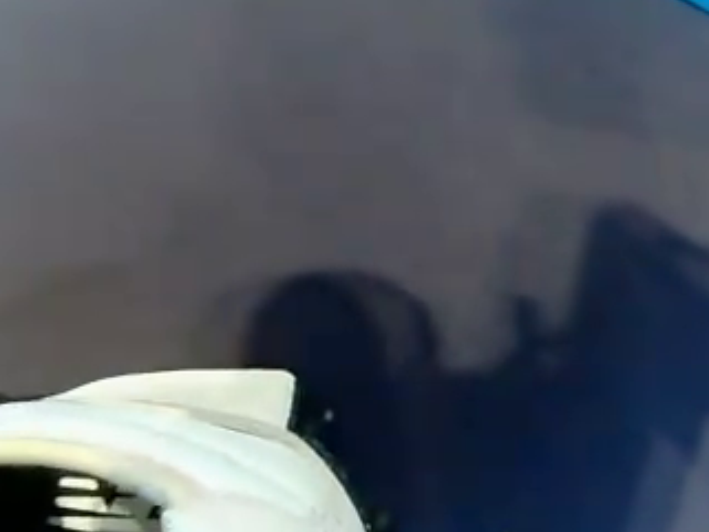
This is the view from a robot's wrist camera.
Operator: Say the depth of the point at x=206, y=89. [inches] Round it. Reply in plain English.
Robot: Estimated at 7 in.
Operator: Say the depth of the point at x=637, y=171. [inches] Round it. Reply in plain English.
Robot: Estimated at 8 in.
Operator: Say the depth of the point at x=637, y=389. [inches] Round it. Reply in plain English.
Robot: Estimated at 7 in.
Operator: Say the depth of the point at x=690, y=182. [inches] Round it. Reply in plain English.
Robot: Estimated at 8 in.
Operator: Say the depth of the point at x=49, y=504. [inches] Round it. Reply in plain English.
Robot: Estimated at 4 in.
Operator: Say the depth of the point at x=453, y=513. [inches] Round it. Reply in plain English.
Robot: Estimated at 6 in.
